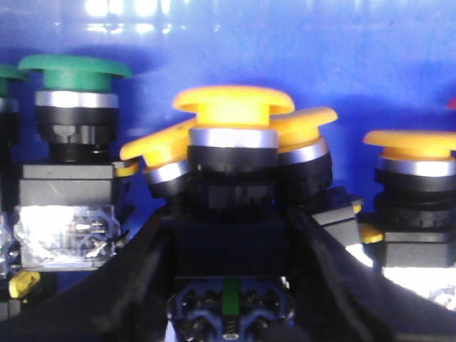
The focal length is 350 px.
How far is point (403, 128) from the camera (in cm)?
15.8
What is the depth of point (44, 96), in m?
0.122
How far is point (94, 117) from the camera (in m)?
0.125
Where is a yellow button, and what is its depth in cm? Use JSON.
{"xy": [221, 106], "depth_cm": 10.2}
